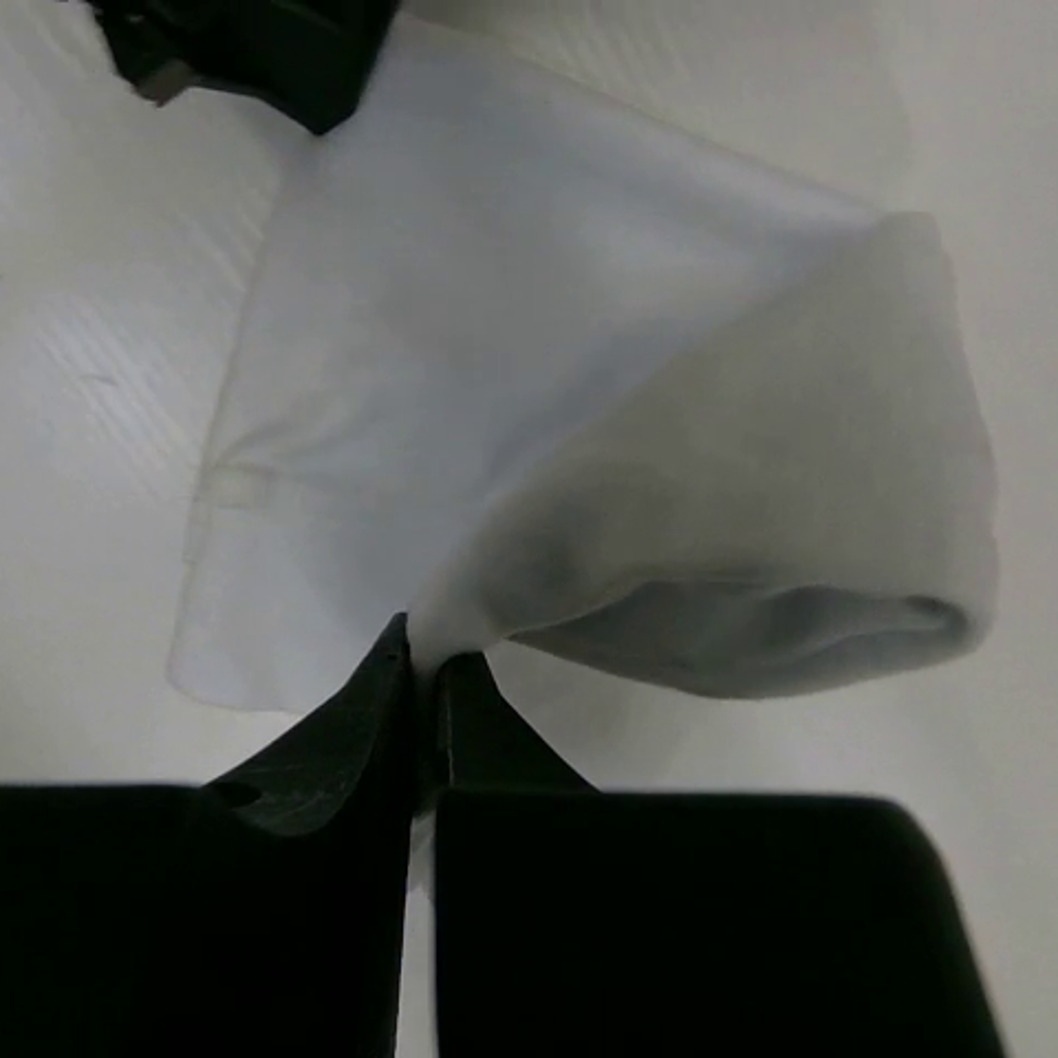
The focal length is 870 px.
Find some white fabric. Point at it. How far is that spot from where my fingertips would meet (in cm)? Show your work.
Where the fingertips would meet: at (433, 634), depth ≈ 14.9 cm
White fabric: at (503, 254), depth ≈ 23.3 cm
Forward = object depth - fingertip depth = 23.3 - 14.9 = 8.4 cm
Right of the fingertips ≈ 1.6 cm
Down from the fingertips ≈ -9.1 cm
Straight-line distance = sqrt(forward^2 + right^2 + down^2) = sqrt(8.4^2 + 1.6^2 + (-9.1)^2) = 12.5 cm
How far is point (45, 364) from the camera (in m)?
0.24
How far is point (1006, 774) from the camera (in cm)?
29.3
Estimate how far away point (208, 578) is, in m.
0.27
